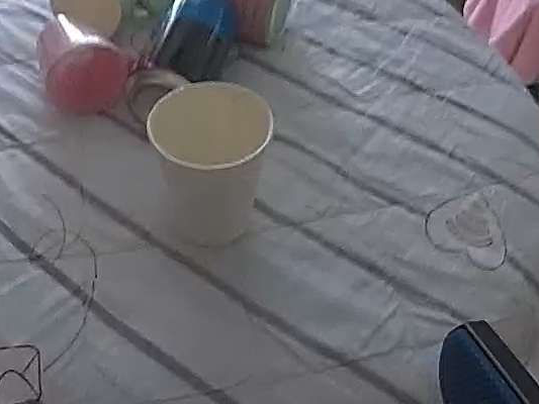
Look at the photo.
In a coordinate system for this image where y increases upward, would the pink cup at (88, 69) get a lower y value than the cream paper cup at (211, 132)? no
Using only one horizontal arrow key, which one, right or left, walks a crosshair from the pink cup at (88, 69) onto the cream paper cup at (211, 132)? right
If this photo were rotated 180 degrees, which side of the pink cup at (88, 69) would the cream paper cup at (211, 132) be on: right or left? left
